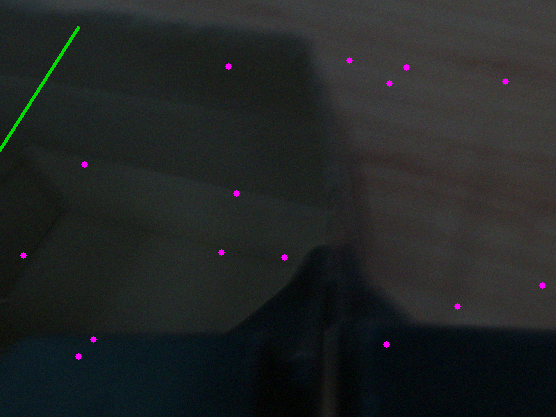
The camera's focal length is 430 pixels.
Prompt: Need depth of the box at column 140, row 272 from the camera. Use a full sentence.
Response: The box at column 140, row 272 has a depth from the camera of 24.8 cm.

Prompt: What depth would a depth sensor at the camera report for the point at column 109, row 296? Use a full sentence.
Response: The point at column 109, row 296 is at a depth of 24.7 cm.

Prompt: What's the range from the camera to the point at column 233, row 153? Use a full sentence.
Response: The camera sees the point at column 233, row 153 at a depth of 15.4 cm.

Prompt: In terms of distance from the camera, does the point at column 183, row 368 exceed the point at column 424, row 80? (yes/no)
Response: no

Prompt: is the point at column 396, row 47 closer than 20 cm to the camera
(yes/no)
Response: no

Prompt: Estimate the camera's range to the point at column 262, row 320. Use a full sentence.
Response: Seen from the camera, the point at column 262, row 320 lies at a depth of 8.7 cm.

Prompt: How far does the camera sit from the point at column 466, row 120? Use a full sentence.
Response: In this image, the depth of the point at column 466, row 120 is roughly 23.6 cm.

